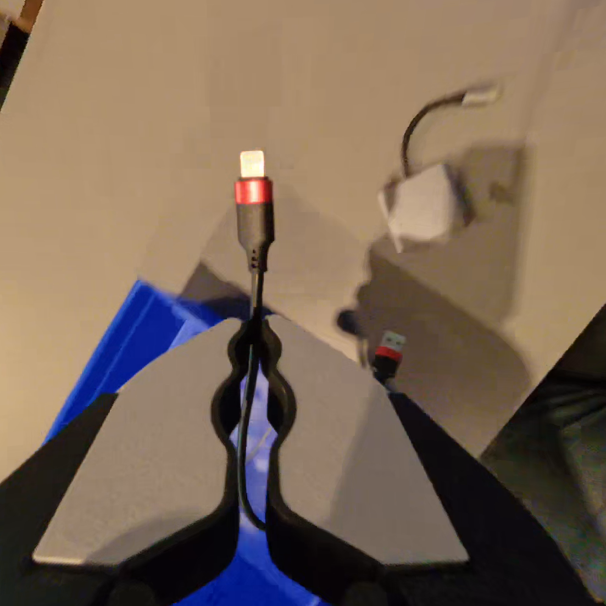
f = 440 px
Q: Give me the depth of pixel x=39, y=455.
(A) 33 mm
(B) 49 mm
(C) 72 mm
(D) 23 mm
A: (C) 72 mm
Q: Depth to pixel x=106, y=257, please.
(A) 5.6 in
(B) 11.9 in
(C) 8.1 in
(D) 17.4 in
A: (D) 17.4 in
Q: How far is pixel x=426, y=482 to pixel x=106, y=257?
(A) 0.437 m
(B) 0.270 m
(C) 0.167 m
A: (A) 0.437 m
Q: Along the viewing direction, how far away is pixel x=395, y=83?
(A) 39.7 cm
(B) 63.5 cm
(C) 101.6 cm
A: (A) 39.7 cm
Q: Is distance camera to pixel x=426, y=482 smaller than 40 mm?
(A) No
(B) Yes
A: (A) No
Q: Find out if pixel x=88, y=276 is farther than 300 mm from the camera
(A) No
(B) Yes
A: (B) Yes
